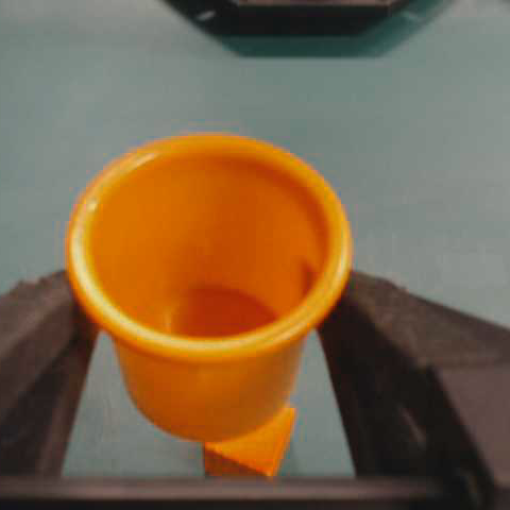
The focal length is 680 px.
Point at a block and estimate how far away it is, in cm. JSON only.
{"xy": [254, 446], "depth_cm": 20.3}
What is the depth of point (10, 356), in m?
0.108
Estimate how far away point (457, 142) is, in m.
0.345
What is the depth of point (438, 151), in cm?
34.2
